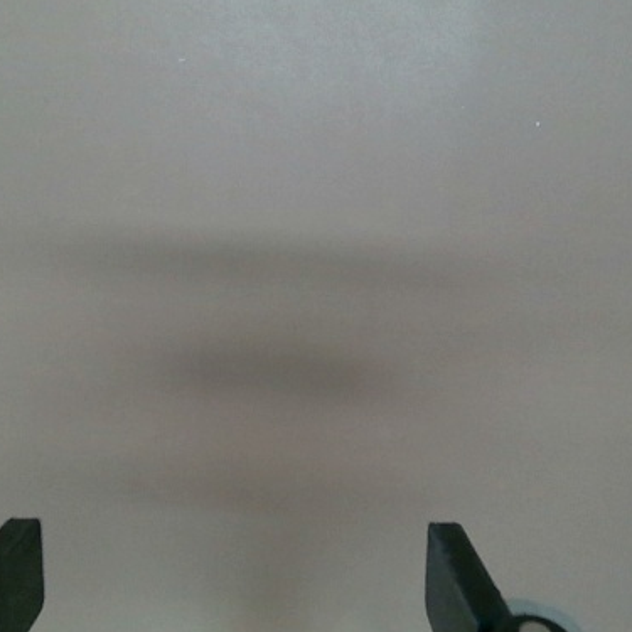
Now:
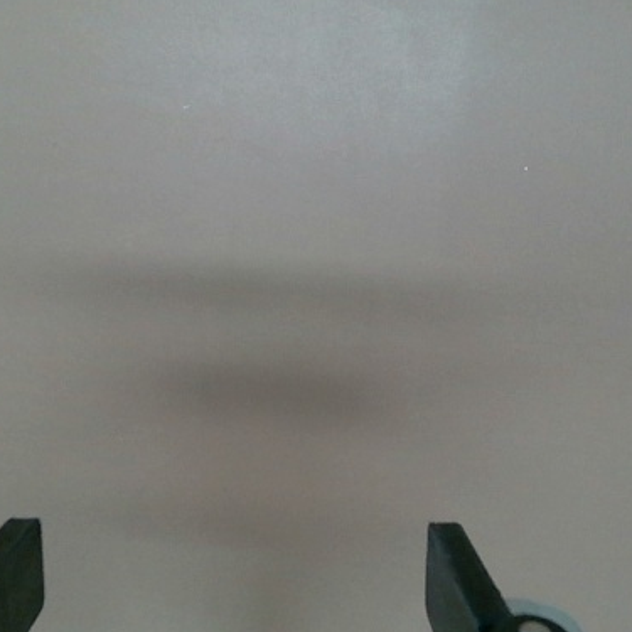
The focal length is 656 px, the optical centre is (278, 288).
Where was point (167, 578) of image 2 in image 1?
[168, 546]
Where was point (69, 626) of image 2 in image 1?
[70, 592]
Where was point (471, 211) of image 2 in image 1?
[479, 169]
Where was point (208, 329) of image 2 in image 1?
[207, 293]
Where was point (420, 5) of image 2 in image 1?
out of view
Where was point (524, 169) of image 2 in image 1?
[536, 124]
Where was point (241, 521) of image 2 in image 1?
[243, 488]
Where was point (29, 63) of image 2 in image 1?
[17, 14]
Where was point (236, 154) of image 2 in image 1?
[235, 109]
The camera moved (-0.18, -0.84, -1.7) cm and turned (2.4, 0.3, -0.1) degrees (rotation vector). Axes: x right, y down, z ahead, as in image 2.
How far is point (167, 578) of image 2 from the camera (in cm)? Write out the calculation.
Same point in image 1: (168, 546)
Lens distortion: small
Corrected for the turn = (168, 546) rotated by (-2.4, -0.3, 0.1) degrees = (162, 578)
Parallax in x = 162 − 167 = -5 px, too small to triangulate
Depth ≈ 60.8 cm
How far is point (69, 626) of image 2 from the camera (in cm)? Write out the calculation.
Same point in image 1: (70, 592)
Lens distortion: small
Corrected for the turn = (70, 592) rotated by (-2.4, -0.3, 0.1) degrees = (61, 626)
Parallax in x = 61 − 69 = -8 px, too small to triangulate
Depth ≈ 62.4 cm
